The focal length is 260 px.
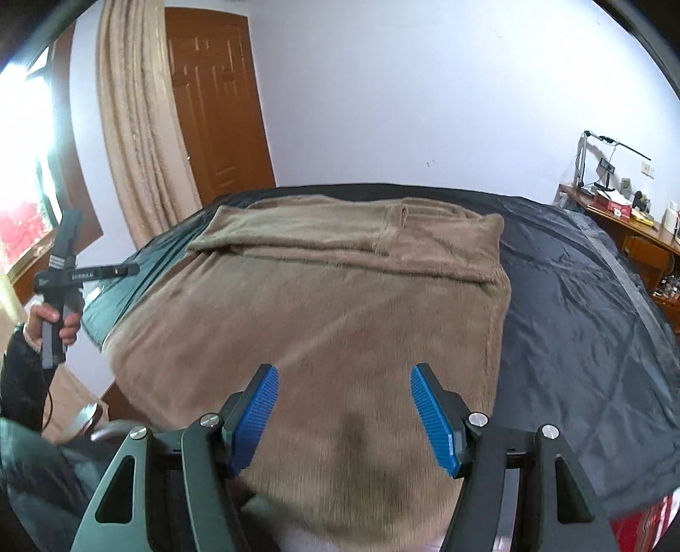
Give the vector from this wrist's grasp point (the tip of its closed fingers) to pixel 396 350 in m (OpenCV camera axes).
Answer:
(0.042, 0.007, 0.084)

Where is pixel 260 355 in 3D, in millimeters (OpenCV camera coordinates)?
(-77, 53, 228)

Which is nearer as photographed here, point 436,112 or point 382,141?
point 436,112

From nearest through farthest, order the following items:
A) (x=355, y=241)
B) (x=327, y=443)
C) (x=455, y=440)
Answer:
(x=455, y=440), (x=327, y=443), (x=355, y=241)

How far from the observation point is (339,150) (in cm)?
166.2

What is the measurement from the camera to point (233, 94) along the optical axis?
53.04 inches

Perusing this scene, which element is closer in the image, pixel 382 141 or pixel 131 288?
pixel 131 288

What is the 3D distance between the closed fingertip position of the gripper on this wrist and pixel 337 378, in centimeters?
7.3

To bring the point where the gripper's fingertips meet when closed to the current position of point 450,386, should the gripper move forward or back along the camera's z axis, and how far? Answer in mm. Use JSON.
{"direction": "forward", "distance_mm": 49}

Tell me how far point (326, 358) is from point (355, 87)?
1.81 meters

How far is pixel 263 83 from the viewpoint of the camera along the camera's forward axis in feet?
4.85

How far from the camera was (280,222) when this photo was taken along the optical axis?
415 millimetres

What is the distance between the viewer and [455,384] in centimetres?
17.8

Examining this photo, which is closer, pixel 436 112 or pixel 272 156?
pixel 436 112

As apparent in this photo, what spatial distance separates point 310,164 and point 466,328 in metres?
1.95

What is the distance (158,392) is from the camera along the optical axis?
0.20 m

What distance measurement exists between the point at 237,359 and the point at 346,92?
1.83 m

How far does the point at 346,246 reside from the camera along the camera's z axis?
336mm

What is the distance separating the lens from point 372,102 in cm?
134.9

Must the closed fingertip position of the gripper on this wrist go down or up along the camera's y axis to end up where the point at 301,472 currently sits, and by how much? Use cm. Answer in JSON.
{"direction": "down", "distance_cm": 7.7}

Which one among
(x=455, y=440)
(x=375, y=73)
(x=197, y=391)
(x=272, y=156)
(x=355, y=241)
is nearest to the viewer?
(x=455, y=440)

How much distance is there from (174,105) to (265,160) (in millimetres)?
1102

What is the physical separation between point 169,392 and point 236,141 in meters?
1.94

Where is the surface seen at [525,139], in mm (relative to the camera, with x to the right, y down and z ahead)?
(1099, -956, 1090)

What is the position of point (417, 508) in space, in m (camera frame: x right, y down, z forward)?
(0.044, 0.127, 0.115)

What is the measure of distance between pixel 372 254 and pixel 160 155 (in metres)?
1.25

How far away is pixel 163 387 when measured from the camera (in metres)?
0.20
